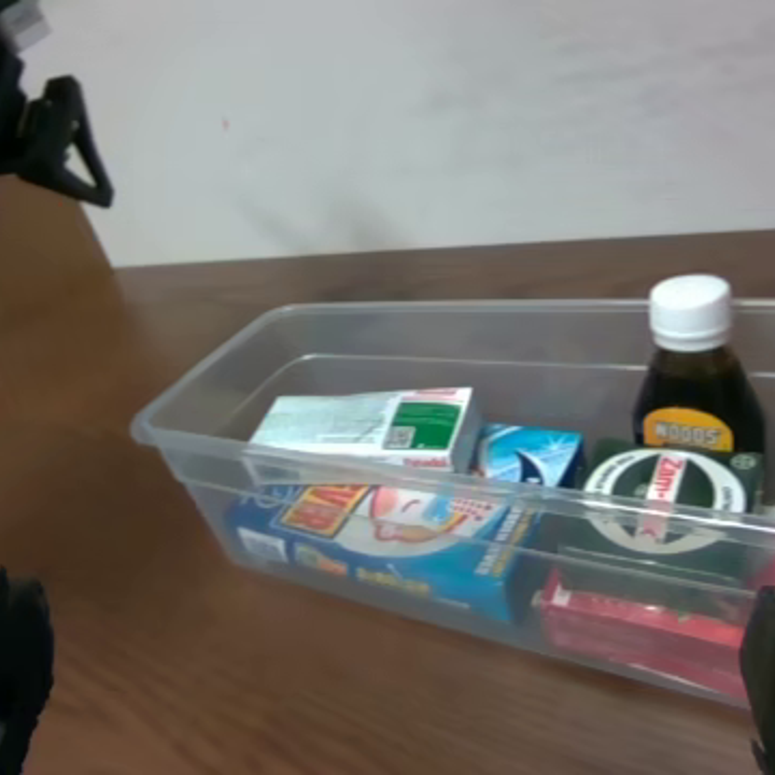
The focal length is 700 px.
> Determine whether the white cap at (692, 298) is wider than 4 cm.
no
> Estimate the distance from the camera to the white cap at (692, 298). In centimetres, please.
approximately 26.8 cm
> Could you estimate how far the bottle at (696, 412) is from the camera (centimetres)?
approximately 28.1 cm
